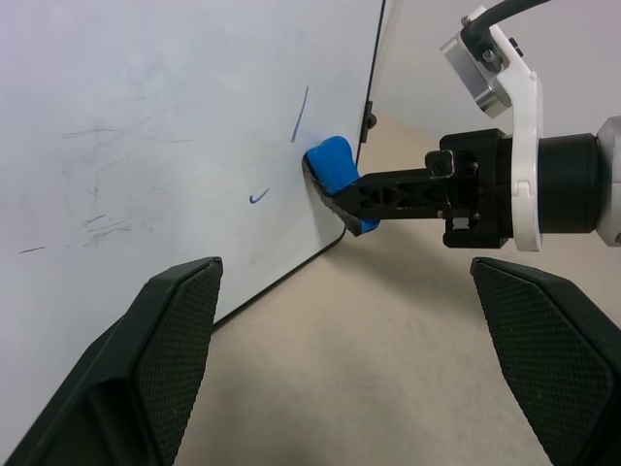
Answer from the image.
farther target (the spot at x=408, y=316, the spot at x=173, y=154): The spot at x=408, y=316.
distance from the spot at x=572, y=388 to the spot at x=16, y=126: 141mm.
est. distance the spot at x=537, y=115 to the spot at x=173, y=154: 162mm.
